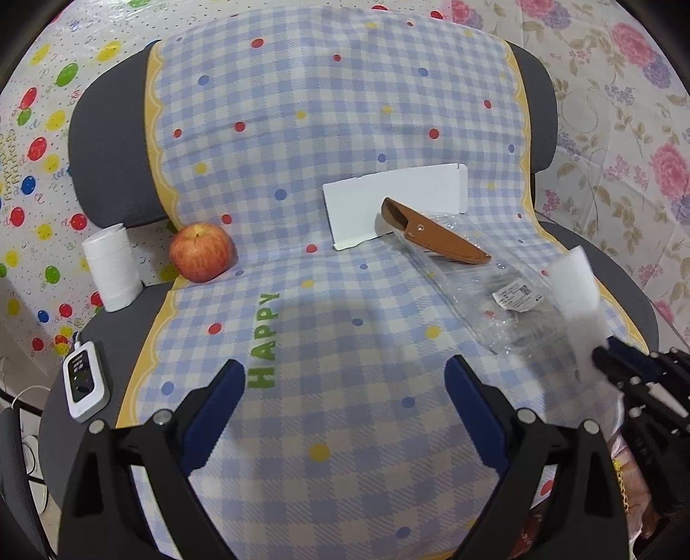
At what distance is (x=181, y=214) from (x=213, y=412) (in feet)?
1.05

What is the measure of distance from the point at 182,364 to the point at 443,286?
0.870 feet

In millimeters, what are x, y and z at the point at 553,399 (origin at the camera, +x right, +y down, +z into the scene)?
(168, 88, 151)

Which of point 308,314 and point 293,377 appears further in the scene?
point 308,314

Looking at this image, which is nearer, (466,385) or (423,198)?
(466,385)

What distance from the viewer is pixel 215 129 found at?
24.3cm

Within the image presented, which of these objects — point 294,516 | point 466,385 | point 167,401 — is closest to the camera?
point 466,385

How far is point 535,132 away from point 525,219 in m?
0.17

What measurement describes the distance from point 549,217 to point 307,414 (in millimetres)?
685

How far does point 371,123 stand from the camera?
280 millimetres

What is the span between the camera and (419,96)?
10.92 inches

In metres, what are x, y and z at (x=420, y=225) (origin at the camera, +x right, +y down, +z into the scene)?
(0.083, -0.071, 0.276)

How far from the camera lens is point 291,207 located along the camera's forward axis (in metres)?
0.32

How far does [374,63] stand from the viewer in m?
0.24

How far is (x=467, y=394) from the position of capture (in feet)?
0.29

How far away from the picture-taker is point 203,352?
0.723 ft

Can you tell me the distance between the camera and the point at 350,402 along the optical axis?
6.69 inches

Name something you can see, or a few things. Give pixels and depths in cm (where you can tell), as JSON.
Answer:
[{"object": "grey chair", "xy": [108, 141]}, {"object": "white remote controller", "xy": [84, 384]}, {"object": "white paper roll", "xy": [112, 266]}, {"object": "red apple", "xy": [201, 251], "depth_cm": 28.0}, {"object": "white cardboard sheet", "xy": [359, 204], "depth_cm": 32.8}, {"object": "clear plastic bag", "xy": [496, 292]}]
